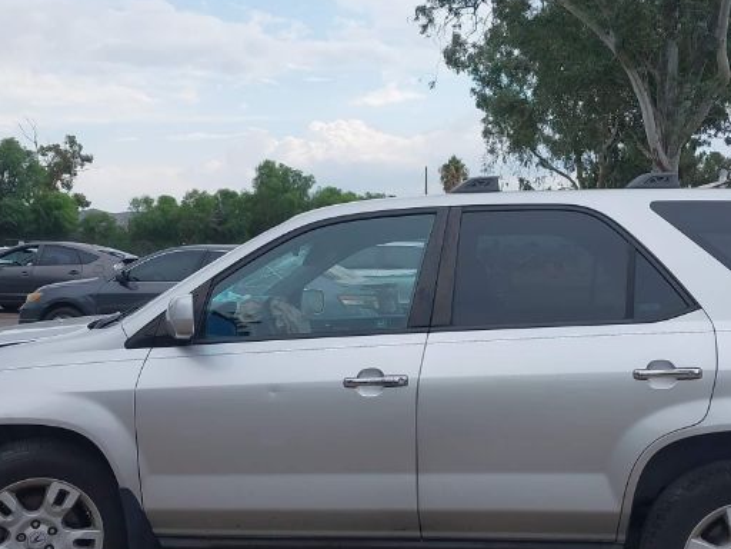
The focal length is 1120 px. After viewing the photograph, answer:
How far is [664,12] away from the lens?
2037 centimetres

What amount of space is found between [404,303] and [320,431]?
634mm

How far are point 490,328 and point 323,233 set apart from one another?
892 millimetres

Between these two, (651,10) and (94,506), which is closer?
(94,506)

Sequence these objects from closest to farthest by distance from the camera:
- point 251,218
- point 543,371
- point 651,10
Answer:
1. point 543,371
2. point 651,10
3. point 251,218

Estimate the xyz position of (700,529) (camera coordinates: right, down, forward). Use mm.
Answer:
(1297, 988, 4252)

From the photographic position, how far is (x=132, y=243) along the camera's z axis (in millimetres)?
42985

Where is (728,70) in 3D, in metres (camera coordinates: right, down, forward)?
(7.00, -3.92, 21.18)

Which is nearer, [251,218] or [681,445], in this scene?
[681,445]

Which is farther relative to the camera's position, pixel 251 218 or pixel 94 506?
pixel 251 218

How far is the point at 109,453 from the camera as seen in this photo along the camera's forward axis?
4672mm

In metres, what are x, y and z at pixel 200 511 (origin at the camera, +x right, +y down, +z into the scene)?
(-0.68, 0.98, 4.67)

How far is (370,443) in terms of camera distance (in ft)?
14.7

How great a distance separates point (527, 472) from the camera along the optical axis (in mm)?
4382

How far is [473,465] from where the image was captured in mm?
4420

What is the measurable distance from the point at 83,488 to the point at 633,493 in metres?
2.24

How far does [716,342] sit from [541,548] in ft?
3.54

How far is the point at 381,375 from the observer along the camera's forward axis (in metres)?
4.48

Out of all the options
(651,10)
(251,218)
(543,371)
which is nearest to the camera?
(543,371)

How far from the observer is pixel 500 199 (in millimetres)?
4784

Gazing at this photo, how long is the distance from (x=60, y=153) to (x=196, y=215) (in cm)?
3443

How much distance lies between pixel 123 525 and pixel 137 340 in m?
0.77

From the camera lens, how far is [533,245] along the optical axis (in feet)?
15.4
